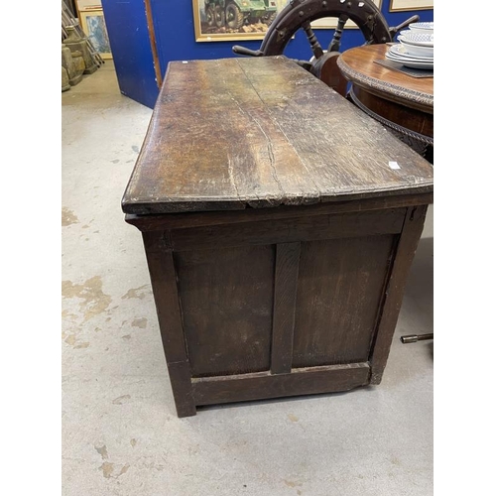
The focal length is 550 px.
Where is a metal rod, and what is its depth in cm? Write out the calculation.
Pixel: (416, 338)
Endpoints: (401, 339), (433, 335)
Apparent size = sqrt((433 - 401)^2 + (339 - 335)^2) = 32 px
True size ≈ 11.5 cm
Depth = focal length * true size / apparent size = 550 * 11.5 / 32 = 197.7 cm
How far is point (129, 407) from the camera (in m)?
1.771
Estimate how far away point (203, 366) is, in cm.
164.5
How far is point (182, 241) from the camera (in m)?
1.365
